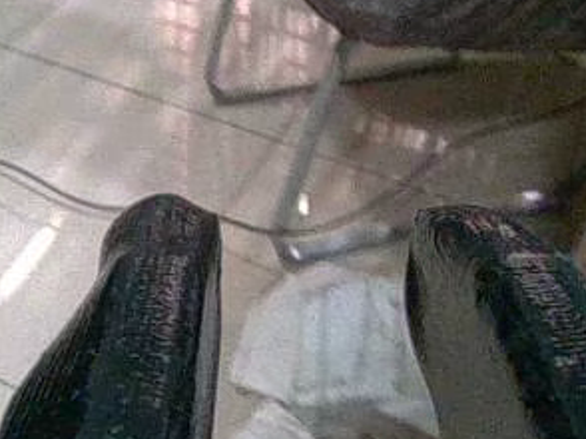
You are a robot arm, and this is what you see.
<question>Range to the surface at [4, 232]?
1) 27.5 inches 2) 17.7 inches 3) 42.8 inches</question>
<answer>3)</answer>
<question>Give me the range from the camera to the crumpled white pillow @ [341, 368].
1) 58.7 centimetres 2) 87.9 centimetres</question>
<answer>2)</answer>
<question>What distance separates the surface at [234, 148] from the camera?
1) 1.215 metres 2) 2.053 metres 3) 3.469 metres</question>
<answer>1)</answer>
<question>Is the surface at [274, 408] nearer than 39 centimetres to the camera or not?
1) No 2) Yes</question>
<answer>1)</answer>
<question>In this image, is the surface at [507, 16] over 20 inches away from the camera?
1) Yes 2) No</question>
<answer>1)</answer>
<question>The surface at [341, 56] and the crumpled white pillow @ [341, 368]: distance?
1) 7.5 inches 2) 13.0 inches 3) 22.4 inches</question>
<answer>2)</answer>
